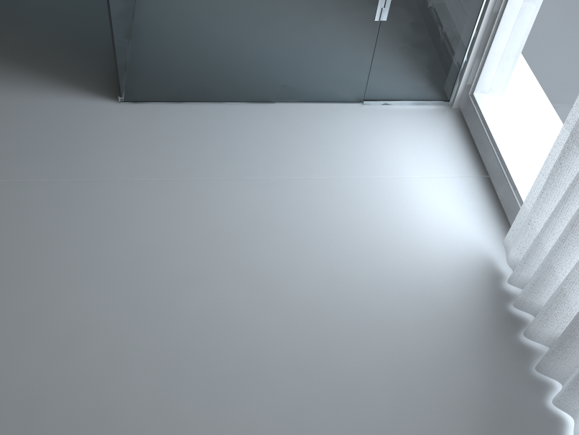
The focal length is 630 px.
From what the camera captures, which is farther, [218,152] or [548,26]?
[218,152]

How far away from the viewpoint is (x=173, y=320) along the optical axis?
1632 millimetres

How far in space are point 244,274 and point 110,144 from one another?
65cm

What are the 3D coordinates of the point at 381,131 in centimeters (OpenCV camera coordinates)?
(32, -29, 216)

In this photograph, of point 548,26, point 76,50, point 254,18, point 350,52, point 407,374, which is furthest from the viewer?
point 76,50

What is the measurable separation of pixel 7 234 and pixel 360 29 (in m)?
1.21

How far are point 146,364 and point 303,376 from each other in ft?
1.23

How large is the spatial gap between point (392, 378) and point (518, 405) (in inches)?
12.1

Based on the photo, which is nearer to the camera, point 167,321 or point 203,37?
point 167,321

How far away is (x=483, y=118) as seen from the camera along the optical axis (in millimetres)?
2093

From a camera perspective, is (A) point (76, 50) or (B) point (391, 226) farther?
(A) point (76, 50)

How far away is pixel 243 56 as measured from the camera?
2.04 m

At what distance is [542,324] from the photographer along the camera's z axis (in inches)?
63.2

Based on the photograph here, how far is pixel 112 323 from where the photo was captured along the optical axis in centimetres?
161

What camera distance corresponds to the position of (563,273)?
5.08 ft

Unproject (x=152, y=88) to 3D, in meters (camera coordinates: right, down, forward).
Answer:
(-0.46, -0.43, 2.10)

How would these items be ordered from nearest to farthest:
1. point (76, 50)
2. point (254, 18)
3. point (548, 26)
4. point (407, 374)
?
point (407, 374)
point (548, 26)
point (254, 18)
point (76, 50)

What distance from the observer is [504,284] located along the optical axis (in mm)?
1791

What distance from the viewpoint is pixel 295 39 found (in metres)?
2.01

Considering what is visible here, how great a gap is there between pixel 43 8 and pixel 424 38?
58.8 inches

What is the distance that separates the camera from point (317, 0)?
1.90 m

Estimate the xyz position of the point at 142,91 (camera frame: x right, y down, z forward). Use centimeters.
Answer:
(-49, -42, 211)

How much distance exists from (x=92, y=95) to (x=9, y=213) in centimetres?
55
